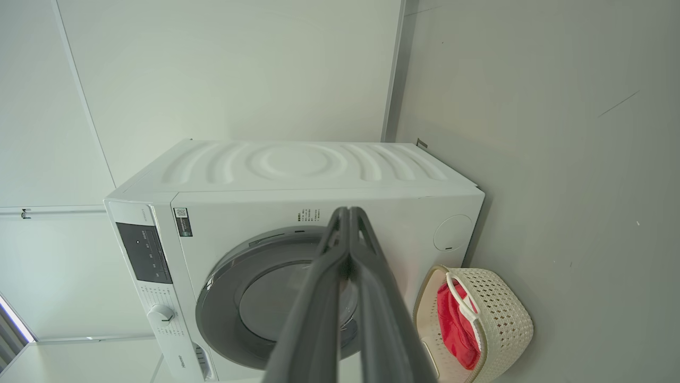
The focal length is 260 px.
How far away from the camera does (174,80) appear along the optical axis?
0.952 metres

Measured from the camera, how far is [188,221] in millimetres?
511

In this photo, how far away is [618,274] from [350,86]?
1.020m

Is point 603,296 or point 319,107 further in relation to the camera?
point 319,107

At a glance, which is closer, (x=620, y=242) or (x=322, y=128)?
(x=620, y=242)

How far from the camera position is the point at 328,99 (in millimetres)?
1089

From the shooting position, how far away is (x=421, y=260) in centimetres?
65.2

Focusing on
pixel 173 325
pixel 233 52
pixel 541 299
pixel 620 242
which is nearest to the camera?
pixel 620 242

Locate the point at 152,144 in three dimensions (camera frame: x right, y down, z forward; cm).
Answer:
(-75.1, -27.6, 103.3)

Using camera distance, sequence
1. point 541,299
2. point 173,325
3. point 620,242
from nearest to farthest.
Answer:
point 620,242, point 541,299, point 173,325

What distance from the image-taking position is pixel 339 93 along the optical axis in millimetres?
1087

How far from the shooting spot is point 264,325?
2.226 ft

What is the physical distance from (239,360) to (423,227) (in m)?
0.566

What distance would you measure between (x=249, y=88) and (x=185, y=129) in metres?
0.307

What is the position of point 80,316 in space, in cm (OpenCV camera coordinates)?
(-133.6, 53.7, 128.5)

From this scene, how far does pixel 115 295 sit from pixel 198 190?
1199 millimetres

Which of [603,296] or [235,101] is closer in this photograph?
[603,296]

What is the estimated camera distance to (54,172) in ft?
3.236

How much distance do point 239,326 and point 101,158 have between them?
0.930 meters

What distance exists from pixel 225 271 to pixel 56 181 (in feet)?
3.434

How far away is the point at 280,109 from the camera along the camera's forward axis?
3.520 ft

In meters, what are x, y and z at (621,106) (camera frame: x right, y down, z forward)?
(0.375, -0.141, 0.319)

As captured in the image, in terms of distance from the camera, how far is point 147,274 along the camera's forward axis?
54.8 cm
